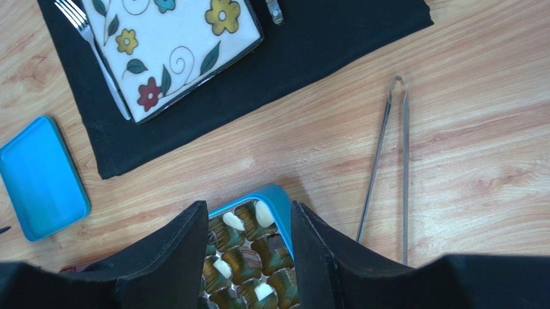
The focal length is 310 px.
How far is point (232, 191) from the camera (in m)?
0.398
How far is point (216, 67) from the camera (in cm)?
35.1
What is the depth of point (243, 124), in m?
0.378
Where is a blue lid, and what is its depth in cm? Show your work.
Pixel: (38, 173)
Edges: (20, 132), (61, 229)
Apparent size = √((61 − 20)² + (229 − 132)²) = 105 px
Real size ≈ 18.7 cm
Depth = focal length × real size / apparent size = 310 × 18.7 / 105 = 55.2 cm
